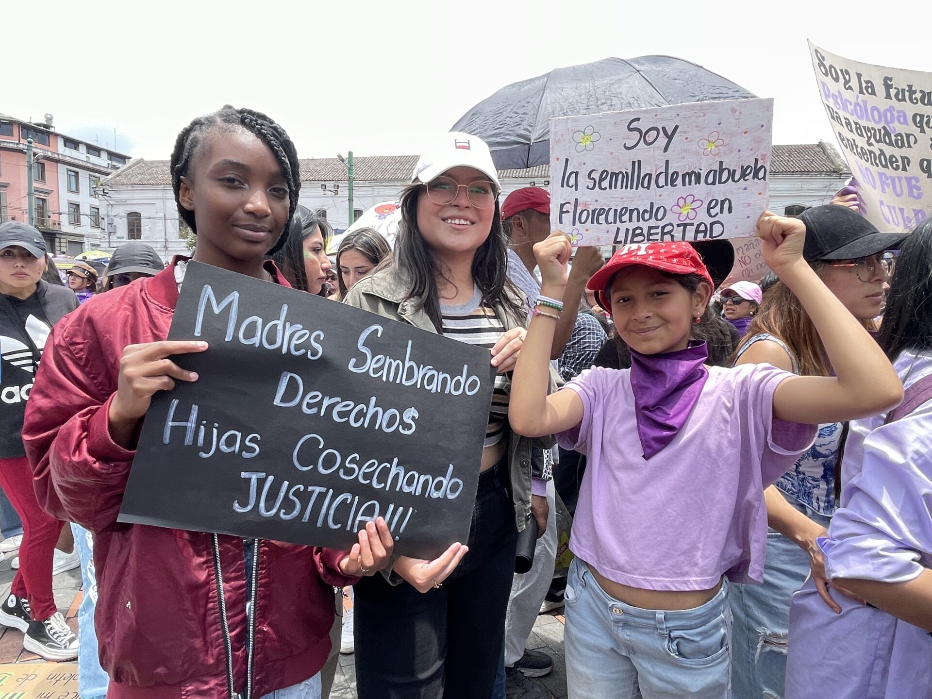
Along the camera's viewing axis, the round eyeglasses at (452, 191) is 4.8 feet out.
The estimated length of the round eyeglasses at (452, 191) is 0.5 feet.
The physical width of the purple garment at (679, 480) comes out to 1.5 feet.
The distance of the red baseball cap at (651, 259) from the round eyeglasses at (452, 191) is about 1.4 feet.
From the camera's viewpoint, the closer of the purple garment at (679, 480) and the black cap at (842, 235) is the purple garment.
